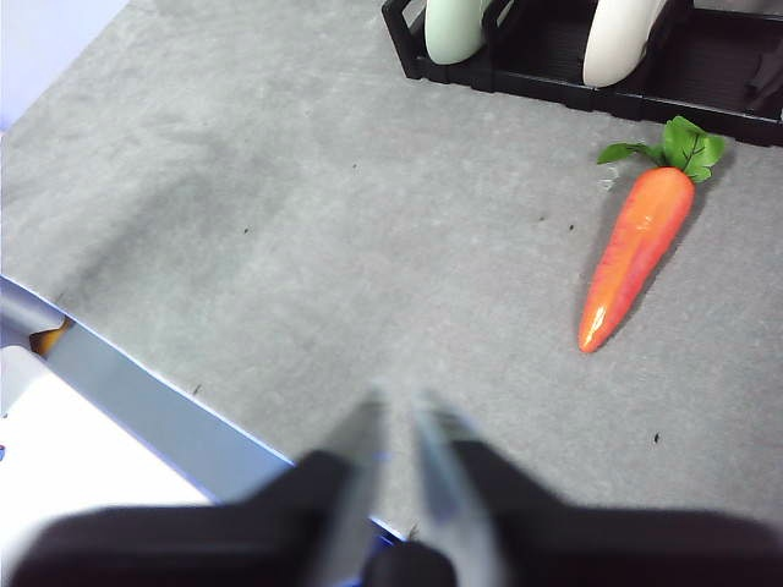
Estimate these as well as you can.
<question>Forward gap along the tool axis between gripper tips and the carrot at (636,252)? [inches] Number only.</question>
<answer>9.3</answer>
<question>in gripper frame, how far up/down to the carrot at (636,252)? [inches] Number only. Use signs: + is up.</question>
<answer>-1.4</answer>
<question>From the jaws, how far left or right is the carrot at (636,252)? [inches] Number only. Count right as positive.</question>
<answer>6.2</answer>
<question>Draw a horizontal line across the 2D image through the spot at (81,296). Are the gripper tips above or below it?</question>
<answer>below</answer>
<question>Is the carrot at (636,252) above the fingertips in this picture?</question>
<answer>yes</answer>
